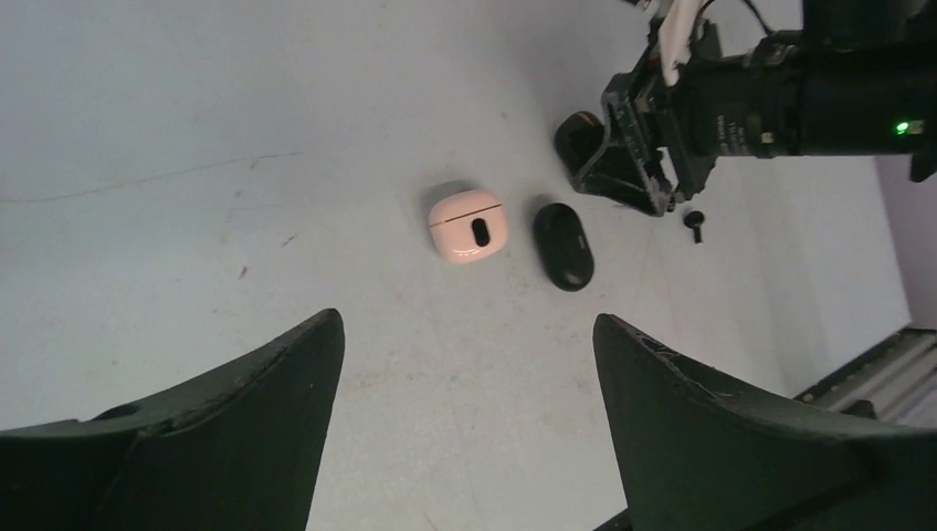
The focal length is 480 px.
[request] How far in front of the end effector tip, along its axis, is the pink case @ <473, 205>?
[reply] About 14.7 centimetres.
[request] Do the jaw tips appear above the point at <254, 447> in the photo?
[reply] Yes.
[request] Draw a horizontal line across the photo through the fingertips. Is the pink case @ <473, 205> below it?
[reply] No.
